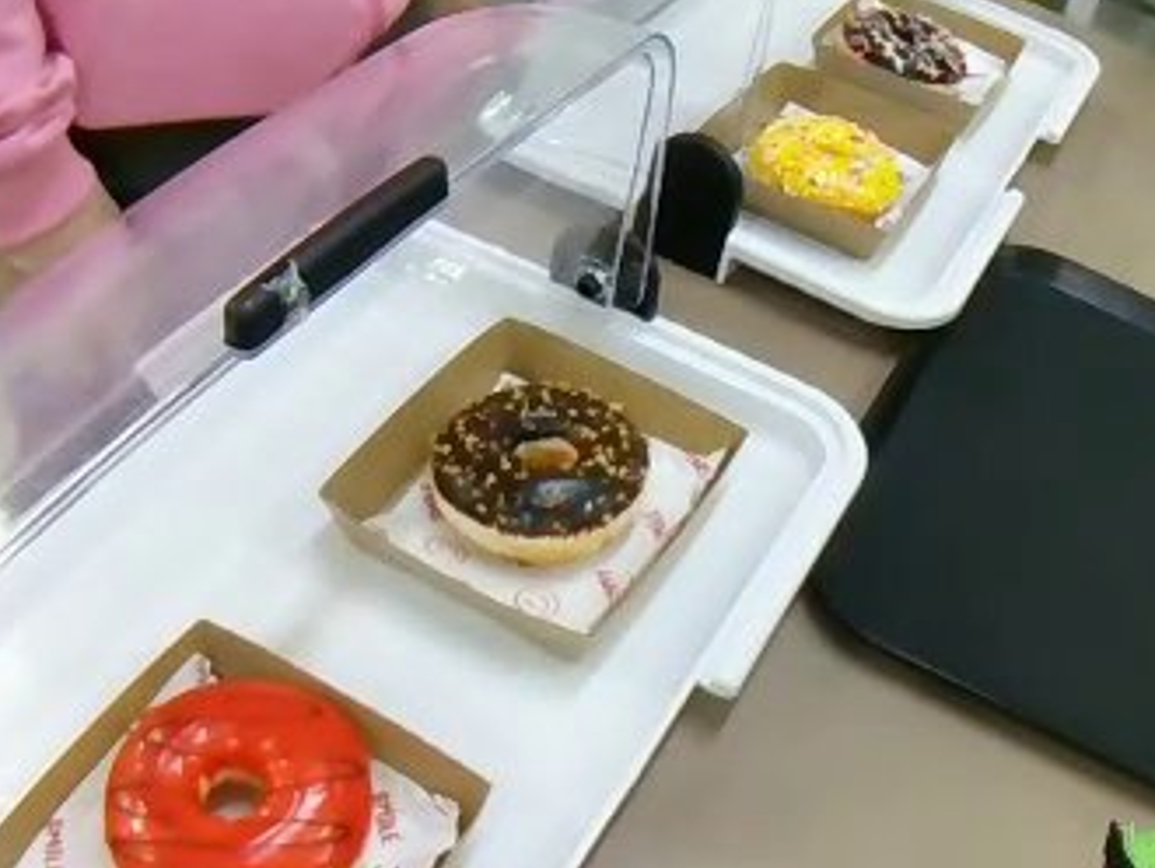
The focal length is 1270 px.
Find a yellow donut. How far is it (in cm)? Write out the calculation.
Location: (820, 162)
Endpoints: (756, 140), (901, 182)
Size in pixels = sqrt((901 - 756)**2 + (182 - 140)**2) = 151 px
Real size ~ 9.1 cm
Distance from the camera = focal length * real size / size in pixels = 1270 * 9.1 / 151 = 76.5 cm
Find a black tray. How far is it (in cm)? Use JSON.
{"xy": [1100, 516], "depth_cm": 62.4}
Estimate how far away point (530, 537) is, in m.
0.511
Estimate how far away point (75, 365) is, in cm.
30.4
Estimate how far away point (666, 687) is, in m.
0.496
